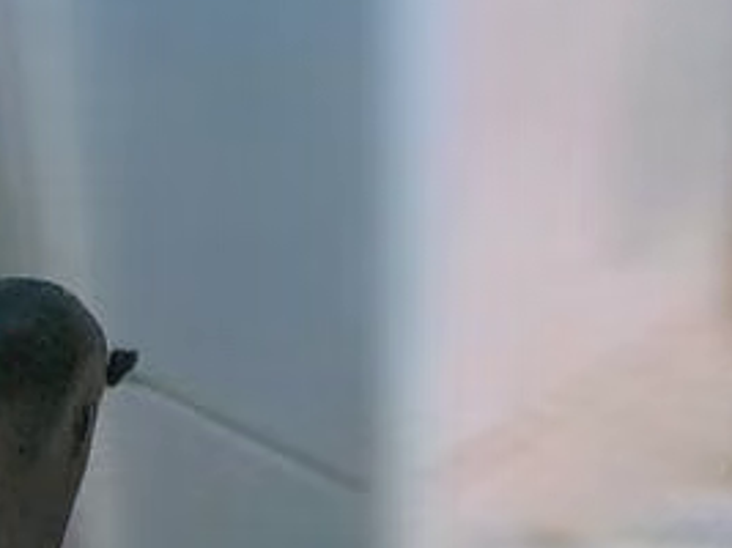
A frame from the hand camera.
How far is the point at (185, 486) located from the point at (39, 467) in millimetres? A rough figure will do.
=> 289 mm
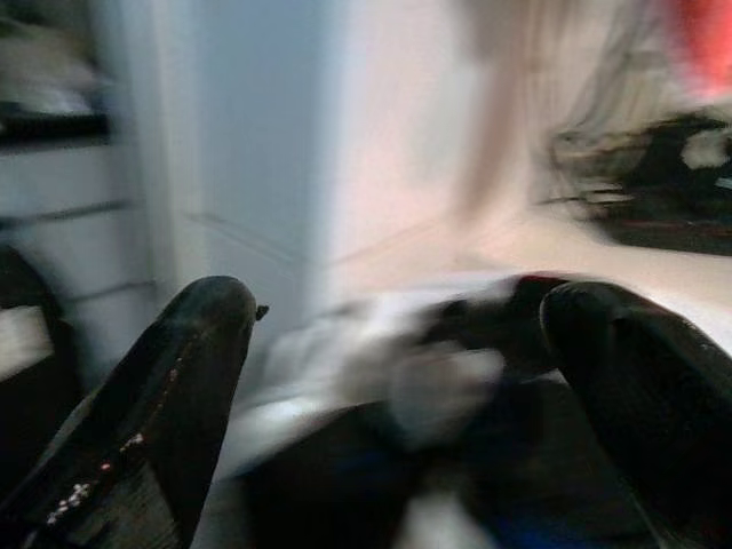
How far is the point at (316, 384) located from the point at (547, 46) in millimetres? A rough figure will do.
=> 395 mm
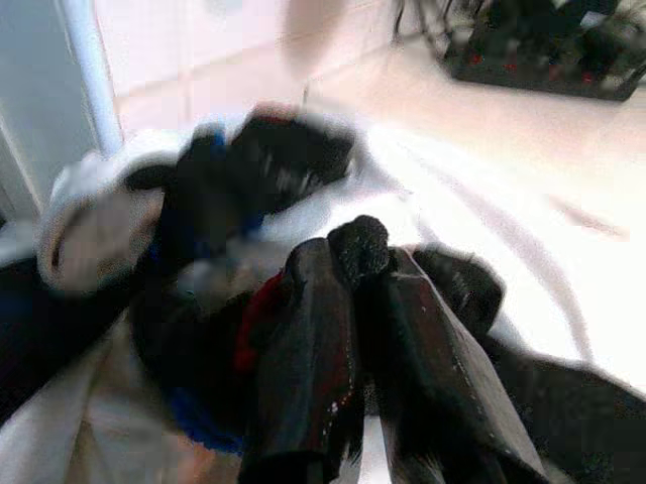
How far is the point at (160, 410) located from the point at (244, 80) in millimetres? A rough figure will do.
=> 296 mm
